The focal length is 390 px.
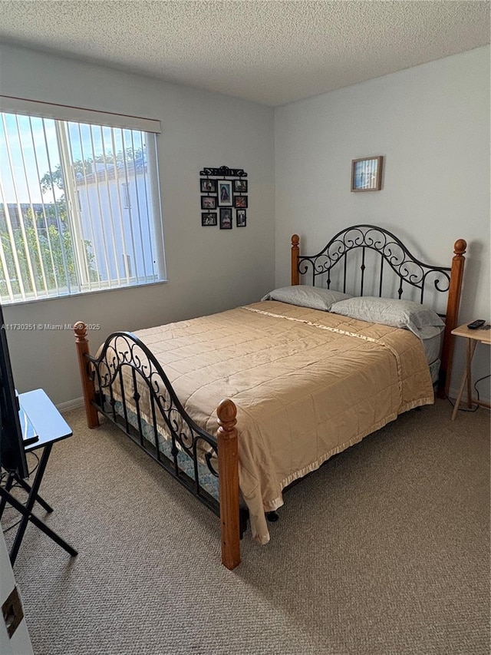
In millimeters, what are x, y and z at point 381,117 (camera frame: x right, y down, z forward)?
(1130, -1738, 3215)

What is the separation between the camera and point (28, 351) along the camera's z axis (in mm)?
2920

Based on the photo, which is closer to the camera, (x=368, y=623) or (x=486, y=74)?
(x=368, y=623)

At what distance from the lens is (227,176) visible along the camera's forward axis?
3.80 m

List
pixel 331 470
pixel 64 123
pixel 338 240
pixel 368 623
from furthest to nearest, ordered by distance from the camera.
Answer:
pixel 338 240
pixel 64 123
pixel 331 470
pixel 368 623

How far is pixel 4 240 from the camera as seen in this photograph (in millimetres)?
2688

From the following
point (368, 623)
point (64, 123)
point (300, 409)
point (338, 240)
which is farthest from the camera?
point (338, 240)

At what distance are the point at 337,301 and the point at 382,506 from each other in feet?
5.98

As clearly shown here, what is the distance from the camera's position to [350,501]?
6.88 ft

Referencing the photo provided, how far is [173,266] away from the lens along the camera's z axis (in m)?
3.60

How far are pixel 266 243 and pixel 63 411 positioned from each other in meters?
2.61

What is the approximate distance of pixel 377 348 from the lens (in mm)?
2516

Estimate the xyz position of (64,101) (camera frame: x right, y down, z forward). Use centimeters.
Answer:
(-129, -161, 276)

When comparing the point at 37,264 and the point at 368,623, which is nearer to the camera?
the point at 368,623

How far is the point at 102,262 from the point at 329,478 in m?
2.39

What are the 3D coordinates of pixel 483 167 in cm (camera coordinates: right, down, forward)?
(168, -113, 272)

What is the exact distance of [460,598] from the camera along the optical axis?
157 centimetres

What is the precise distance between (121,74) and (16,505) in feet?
9.93

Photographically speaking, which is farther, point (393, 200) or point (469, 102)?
point (393, 200)

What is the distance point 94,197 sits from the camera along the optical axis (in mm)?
3037

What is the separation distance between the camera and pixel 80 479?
232 centimetres

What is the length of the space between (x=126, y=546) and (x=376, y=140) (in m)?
3.43

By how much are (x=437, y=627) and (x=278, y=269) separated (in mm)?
3457
